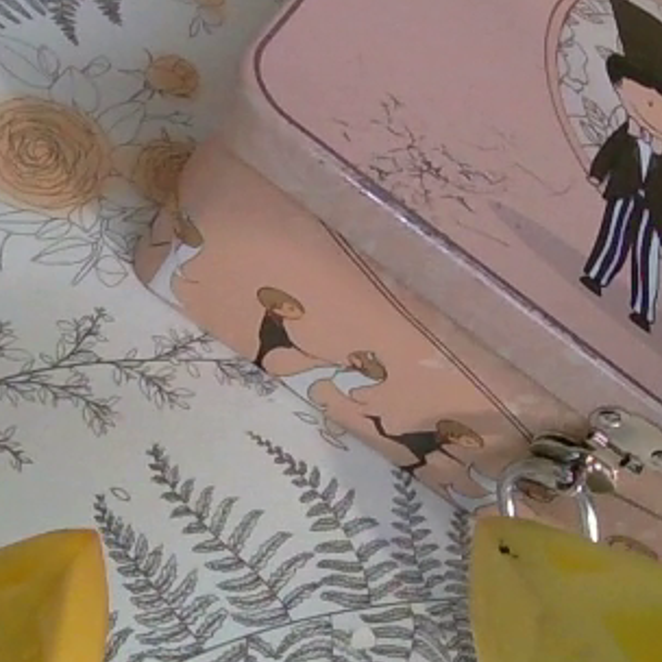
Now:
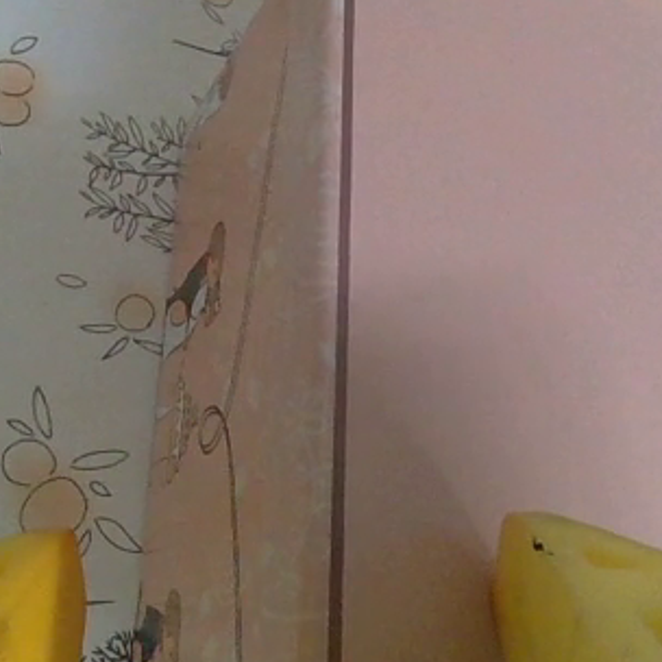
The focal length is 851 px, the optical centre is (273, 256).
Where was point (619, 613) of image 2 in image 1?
on the gripper
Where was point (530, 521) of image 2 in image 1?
on the gripper
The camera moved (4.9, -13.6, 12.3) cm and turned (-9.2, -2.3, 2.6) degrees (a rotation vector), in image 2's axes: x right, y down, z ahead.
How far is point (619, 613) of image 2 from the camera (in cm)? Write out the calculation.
In image 1: it moves with the camera, so can't triangulate
Estimated depth ≈ 6.9 cm
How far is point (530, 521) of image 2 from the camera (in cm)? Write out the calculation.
In image 1: it moves with the camera, so can't triangulate
Estimated depth ≈ 8.8 cm
